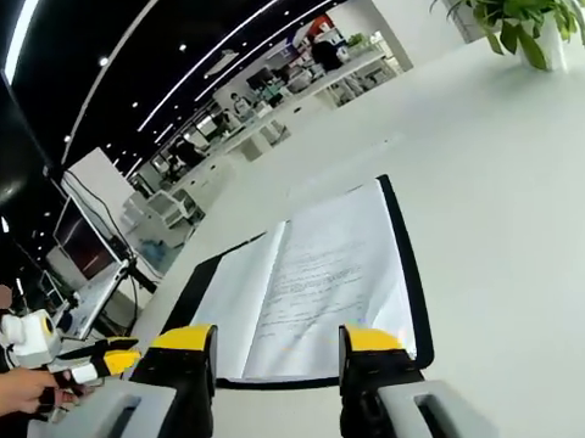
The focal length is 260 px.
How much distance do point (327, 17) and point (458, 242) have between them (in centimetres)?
686.1

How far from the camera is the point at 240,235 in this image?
0.60 metres

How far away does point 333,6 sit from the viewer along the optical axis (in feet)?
15.50

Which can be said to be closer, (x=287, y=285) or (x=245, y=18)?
(x=287, y=285)

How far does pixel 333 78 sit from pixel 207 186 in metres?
1.82

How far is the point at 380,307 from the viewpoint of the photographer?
0.714ft

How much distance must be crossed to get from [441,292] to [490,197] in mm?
134

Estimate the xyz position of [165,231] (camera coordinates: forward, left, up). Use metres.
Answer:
(3.396, 1.836, -0.189)

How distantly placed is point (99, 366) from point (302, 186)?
532mm

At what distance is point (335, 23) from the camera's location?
193.41 inches

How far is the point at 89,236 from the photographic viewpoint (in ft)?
1.79

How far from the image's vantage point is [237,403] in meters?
0.23

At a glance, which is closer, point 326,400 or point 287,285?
point 326,400

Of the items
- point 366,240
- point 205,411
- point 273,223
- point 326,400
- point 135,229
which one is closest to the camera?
point 205,411

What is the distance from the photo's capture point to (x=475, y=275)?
0.621 feet

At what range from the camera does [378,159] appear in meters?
0.47

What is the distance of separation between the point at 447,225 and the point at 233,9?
16.499ft

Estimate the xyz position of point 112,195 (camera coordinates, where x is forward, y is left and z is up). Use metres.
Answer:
(3.725, 3.159, 0.420)

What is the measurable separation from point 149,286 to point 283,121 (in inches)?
81.03

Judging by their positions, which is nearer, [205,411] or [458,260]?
[205,411]

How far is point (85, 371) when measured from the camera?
18.9 centimetres

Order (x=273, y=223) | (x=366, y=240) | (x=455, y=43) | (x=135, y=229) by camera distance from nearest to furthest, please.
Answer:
(x=366, y=240), (x=273, y=223), (x=455, y=43), (x=135, y=229)

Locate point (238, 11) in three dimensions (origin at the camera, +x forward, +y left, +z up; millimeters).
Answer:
(3518, 906, 3843)
